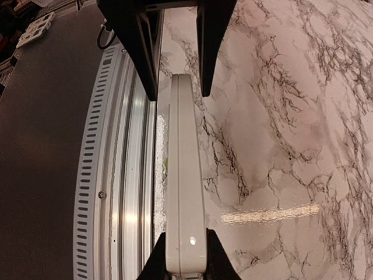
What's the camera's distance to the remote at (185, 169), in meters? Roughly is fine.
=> 0.09 m
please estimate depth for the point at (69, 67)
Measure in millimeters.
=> 388 mm
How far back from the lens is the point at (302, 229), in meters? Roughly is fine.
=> 0.21 m
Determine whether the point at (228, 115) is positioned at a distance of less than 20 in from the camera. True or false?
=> True
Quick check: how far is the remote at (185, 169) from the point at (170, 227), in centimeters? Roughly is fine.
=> 3 cm
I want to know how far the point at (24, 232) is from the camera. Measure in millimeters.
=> 261 mm
